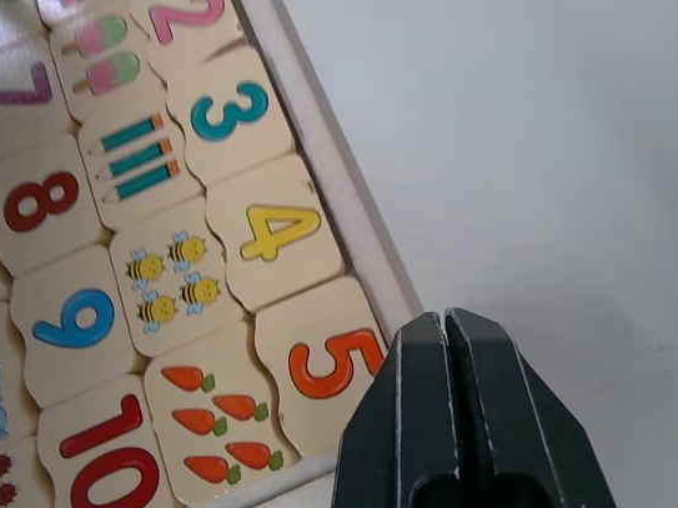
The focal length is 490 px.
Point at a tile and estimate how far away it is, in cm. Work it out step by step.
Location: (321, 346)
Opposite edges: (277, 385), (383, 346)
Apparent span = sqrt((383 - 277)^2 + (385 - 346)^2) = 113 px
Actual span: about 2.6 cm
Distance = focal length * actual span / apparent span = 490 * 2.6 / 113 = 11.3 cm
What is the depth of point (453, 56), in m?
0.128
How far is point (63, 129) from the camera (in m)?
0.133
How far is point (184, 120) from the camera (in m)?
0.130
